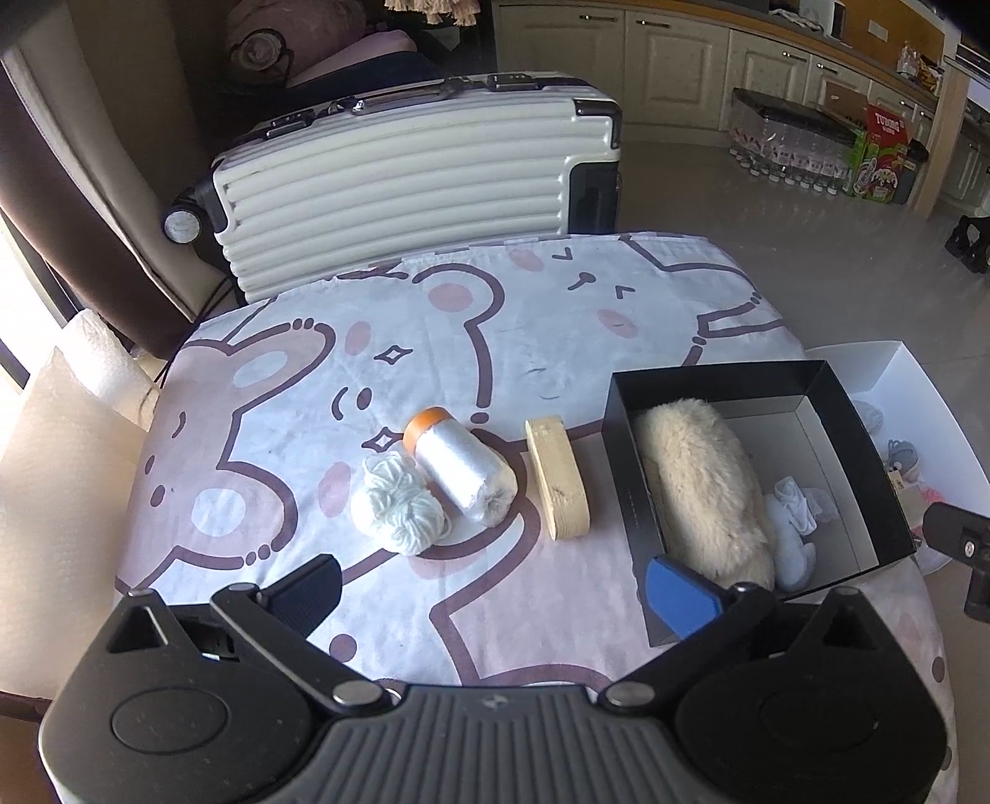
Input: Estimate the width of the white yarn ball: is it above 2.7 centimeters? (yes/no)
Output: yes
Input: To bring the cream suitcase @ column 409, row 180 over to the white yarn ball, does the robot need to move it down or up in the image?
Output: down
Input: What should the robot do to move the white yarn ball @ column 396, row 511 to where the cream furry toy @ column 703, row 477 is? Give the distances along the camera's left/right, up/down and forward/back.
Output: right: 18.6 centimeters, up: 2.5 centimeters, back: 4.6 centimeters
Input: The black box @ column 833, row 391 stays put; if you carried the cream suitcase @ column 409, row 180 there, would you move it right or left across the image?
Output: right
Input: How should the black box @ column 833, row 391 be displaced, using the camera's left/right, up/down and forward/back directions, so that it sits where the orange cap @ column 425, row 423 is?
Output: left: 32.7 centimeters, down: 2.8 centimeters, forward: 3.4 centimeters
